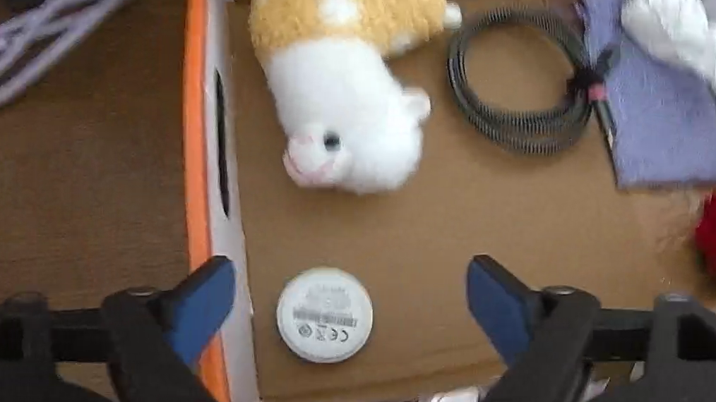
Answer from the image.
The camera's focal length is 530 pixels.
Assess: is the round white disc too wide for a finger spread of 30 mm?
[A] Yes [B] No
A

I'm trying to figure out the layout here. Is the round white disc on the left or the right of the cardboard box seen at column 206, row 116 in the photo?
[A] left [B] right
B

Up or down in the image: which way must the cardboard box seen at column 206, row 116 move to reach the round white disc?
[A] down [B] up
A

